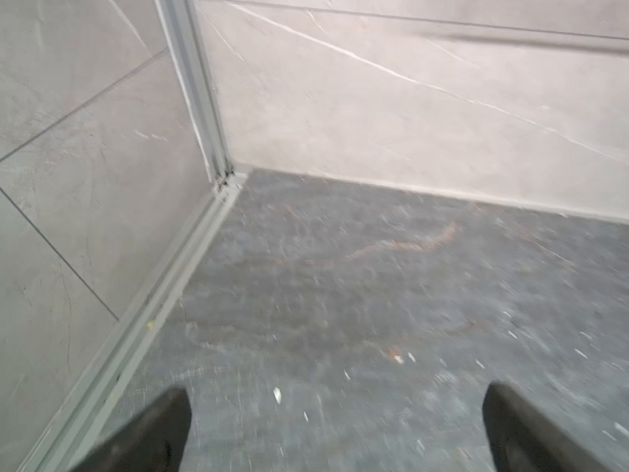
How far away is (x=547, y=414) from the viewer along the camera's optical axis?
275 mm

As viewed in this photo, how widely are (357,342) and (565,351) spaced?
22.9cm

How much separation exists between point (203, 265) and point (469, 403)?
1.118 ft

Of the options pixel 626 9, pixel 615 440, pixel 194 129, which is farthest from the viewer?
pixel 194 129

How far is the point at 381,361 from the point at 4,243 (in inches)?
14.04

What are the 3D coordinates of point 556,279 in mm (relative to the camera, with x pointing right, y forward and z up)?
(317, 374, -53)

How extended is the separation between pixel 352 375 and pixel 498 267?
240mm

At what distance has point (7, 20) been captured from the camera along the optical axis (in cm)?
26.7

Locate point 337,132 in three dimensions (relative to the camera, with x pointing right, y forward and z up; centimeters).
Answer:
(3.8, 47.0, 14.9)

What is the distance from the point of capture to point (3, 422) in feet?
0.972

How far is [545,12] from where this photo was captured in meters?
0.327

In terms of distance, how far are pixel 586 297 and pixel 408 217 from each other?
0.793 feet

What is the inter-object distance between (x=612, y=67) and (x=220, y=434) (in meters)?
0.577

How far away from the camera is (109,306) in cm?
38.1

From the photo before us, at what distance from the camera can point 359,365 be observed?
1.034 feet

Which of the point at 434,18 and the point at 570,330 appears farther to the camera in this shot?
the point at 434,18

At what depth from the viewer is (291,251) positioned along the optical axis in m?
0.418

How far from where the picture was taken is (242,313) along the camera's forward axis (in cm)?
36.1

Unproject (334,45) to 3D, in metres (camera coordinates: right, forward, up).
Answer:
(0.028, 0.399, 0.232)

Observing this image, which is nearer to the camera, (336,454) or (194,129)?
(336,454)

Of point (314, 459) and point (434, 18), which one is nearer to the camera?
point (314, 459)

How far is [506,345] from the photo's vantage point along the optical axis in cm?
32.1

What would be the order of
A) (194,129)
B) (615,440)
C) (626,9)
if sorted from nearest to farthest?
(615,440) < (626,9) < (194,129)
